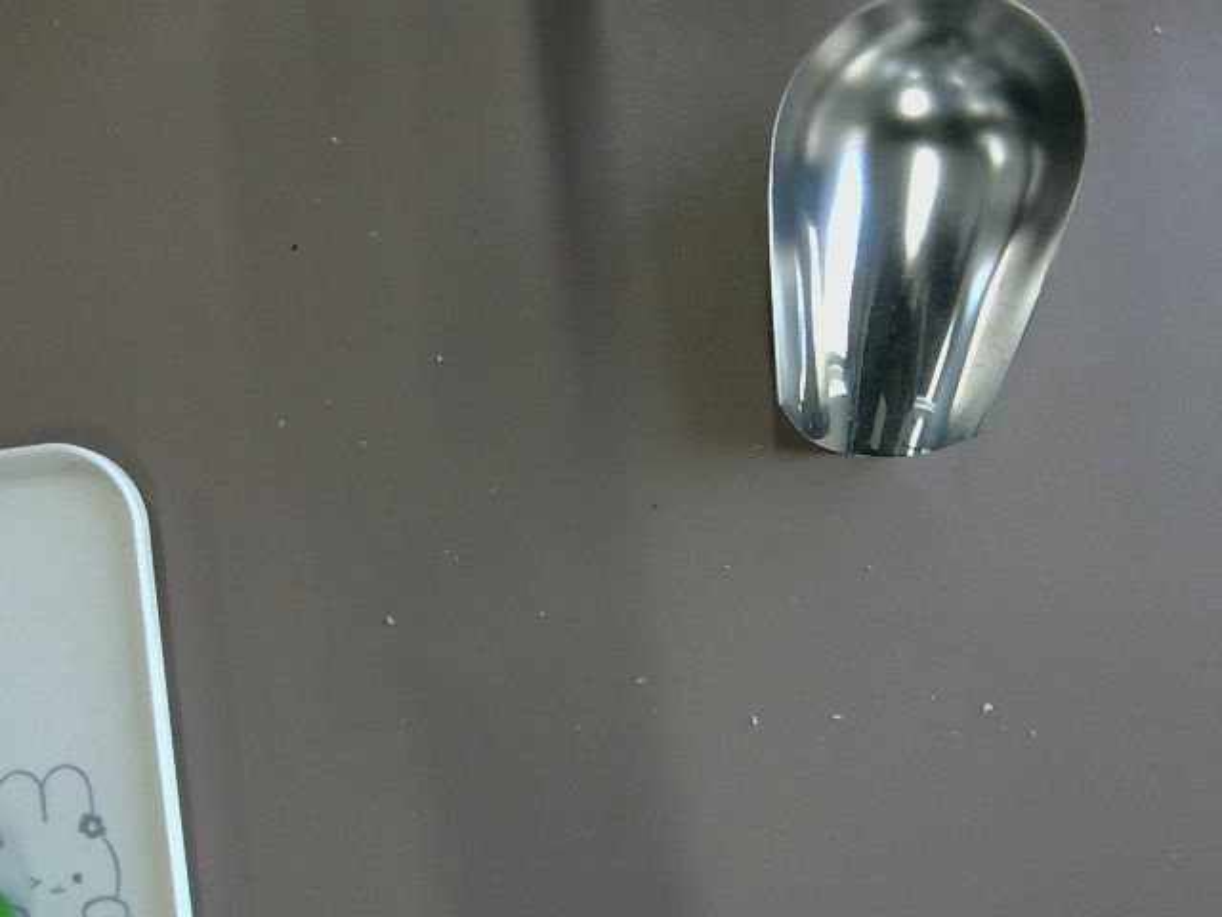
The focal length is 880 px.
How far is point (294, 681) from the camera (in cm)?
33.1
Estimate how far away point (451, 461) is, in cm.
32.7
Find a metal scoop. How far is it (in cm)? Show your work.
Pixel: (930, 132)
Edges: (772, 228), (1064, 228)
Size in the image = 1064 - 772 = 292 px
Real size ≈ 9.4 cm
Depth = focal length * real size / size in the image = 880 * 9.4 / 292 = 28.3 cm
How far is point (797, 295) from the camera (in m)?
0.290
